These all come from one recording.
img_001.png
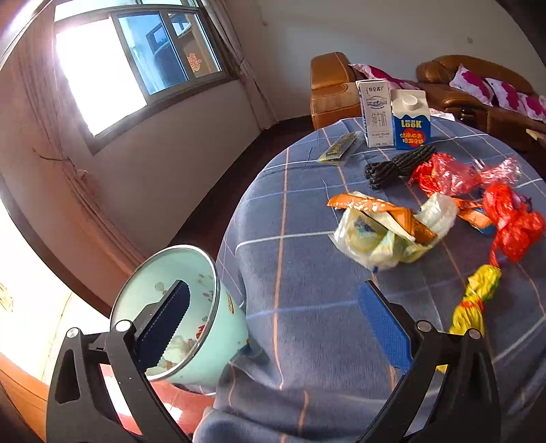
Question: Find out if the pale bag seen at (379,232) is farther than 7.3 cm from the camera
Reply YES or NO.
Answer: YES

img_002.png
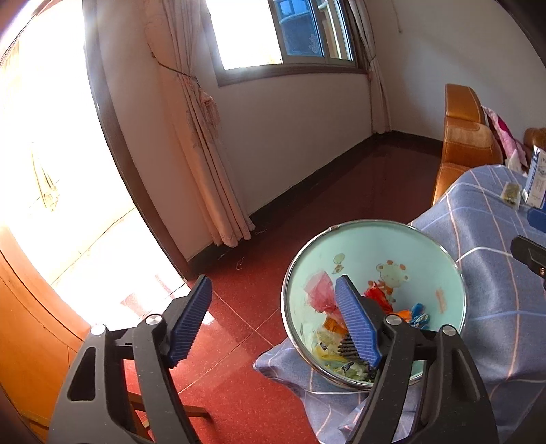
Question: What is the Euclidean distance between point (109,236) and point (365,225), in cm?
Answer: That's roughly 245.9 cm.

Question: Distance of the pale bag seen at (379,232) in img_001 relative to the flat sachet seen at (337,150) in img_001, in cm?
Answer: Looks like 22.2 cm.

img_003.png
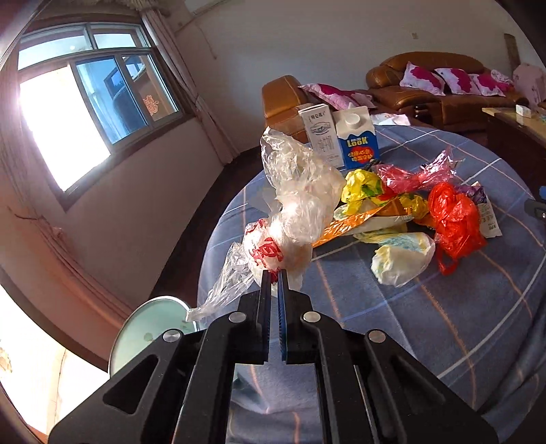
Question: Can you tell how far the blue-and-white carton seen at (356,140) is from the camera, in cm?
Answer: Looks like 33.8 cm.

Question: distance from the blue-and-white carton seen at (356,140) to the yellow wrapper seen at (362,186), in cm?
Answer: That's roughly 17.3 cm.

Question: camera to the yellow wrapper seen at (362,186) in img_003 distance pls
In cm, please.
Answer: Somewhere near 21.5 cm.

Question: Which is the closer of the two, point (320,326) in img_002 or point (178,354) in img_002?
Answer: Going with point (178,354) in img_002.

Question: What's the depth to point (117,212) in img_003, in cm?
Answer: Roughly 102.8 cm from the viewpoint.

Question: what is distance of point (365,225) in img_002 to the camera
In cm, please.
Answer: I'd say 27.6 cm.

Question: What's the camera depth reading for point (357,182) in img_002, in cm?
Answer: 154.8 cm or so.

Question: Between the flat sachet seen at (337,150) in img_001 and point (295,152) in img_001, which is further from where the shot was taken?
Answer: Point (295,152) in img_001, it's more distant.

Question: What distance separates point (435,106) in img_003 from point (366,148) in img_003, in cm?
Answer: Around 173.7 cm, point to point.

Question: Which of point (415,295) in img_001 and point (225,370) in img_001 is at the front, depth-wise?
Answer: That's point (415,295) in img_001.

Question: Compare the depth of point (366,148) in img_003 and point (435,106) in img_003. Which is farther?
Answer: That would be point (435,106) in img_003.

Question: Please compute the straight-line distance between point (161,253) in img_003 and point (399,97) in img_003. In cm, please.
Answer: 223.4 cm or so.

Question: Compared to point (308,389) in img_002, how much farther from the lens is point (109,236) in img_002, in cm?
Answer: 151.4 cm behind.

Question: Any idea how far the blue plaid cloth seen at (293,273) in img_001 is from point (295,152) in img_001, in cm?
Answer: It comes to 28.3 cm.

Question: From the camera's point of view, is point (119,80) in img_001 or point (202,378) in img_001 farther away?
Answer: Point (119,80) in img_001 is further away.

